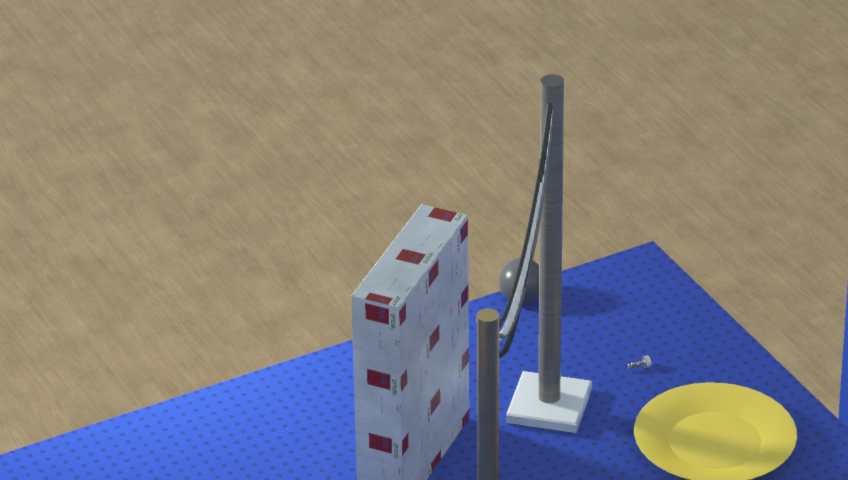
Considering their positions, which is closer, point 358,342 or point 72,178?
point 358,342

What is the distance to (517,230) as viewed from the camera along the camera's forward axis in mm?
6002

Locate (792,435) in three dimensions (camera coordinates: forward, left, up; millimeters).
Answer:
(4025, -420, -223)

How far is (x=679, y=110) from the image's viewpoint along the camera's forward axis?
6303 mm

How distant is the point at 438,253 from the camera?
3.861m

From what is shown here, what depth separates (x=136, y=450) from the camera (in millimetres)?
4044

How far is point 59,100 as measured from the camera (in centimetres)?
635.7

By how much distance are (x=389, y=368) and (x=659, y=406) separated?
1.302 feet

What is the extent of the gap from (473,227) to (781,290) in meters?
0.543

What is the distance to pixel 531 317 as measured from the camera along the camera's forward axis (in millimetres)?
4245

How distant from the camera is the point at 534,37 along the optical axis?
256.40 inches

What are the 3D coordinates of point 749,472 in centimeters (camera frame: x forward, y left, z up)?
(397.5, -36.6, -26.2)

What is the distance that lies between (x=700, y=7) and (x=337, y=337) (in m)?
1.216

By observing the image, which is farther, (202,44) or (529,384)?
(202,44)

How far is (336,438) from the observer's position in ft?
13.311

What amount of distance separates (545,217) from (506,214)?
2.108 metres

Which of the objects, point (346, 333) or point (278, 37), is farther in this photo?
point (278, 37)
